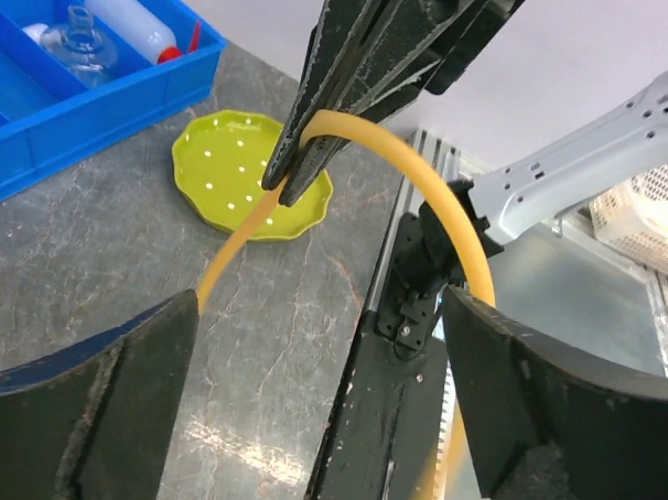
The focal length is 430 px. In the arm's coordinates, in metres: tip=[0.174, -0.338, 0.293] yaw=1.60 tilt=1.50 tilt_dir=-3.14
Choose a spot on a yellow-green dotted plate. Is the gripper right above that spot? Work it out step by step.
Yellow-green dotted plate: pixel (222, 153)
Going straight down, the gripper lands at: (198, 446)
Error right in the image ≈ -0.028 m, after correcting for the viewing angle (in raw pixels, the point is right of the landing spot)
Error up in the image ≈ 0.326 m
Image right, in the arm's axes = (cos(yaw), sin(yaw)) = (cos(1.60), sin(1.60)) = (-0.029, 1.000)
Image up, in the arm's axes = (-sin(yaw), cos(yaw)) = (-1.000, -0.029)
Move = error right × image right + error up × image up = -0.028 × (-0.029, 1.000) + 0.326 × (-1.000, -0.029) = (-0.325, -0.037) m
New position = tip + move = (0.174, -0.338) + (-0.325, -0.037) = (-0.151, -0.375) m
Distance to move = √((-0.325)² + (-0.037)²) = 0.327 m
Lined up (within 0.02 m)? 0.327 ≥ 0.02, so no
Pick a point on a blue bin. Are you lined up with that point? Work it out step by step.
Blue bin: pixel (35, 120)
Going straight down, the gripper lands at: (198, 446)
Error right in the image ≈ -0.187 m
Error up in the image ≈ 0.226 m
Image right, in the arm's axes = (cos(yaw), sin(yaw)) = (cos(1.60), sin(1.60)) = (-0.029, 1.000)
Image up, in the arm's axes = (-sin(yaw), cos(yaw)) = (-1.000, -0.029)
Move = error right × image right + error up × image up = -0.187 × (-0.029, 1.000) + 0.226 × (-1.000, -0.029) = (-0.221, -0.194) m
New position = tip + move = (0.174, -0.338) + (-0.221, -0.194) = (-0.047, -0.532) m
Distance to move = √((-0.221)² + (-0.194)²) = 0.294 m
Lined up (within 0.02 m)? 0.294 ≥ 0.02, so no
